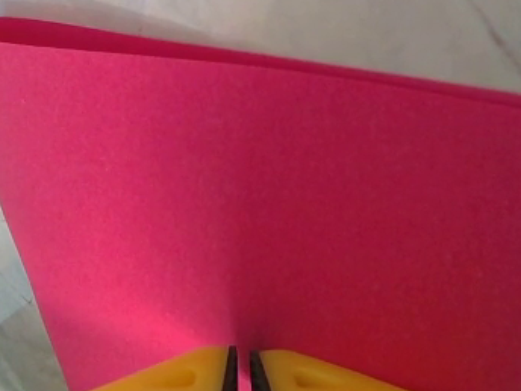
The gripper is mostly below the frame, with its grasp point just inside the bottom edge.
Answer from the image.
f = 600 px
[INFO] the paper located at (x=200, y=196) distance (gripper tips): 3.2 centimeters
